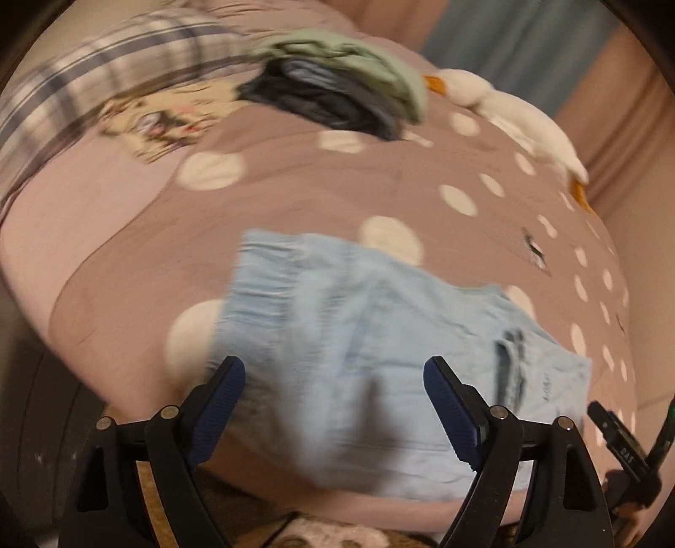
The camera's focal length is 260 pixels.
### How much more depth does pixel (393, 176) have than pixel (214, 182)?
10.1 cm

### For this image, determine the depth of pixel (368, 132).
37.5 cm

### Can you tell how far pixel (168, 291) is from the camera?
16.0 cm

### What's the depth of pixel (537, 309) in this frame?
29.4 cm

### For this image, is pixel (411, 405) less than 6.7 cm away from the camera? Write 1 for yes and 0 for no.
0

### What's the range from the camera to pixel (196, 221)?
19.6 cm

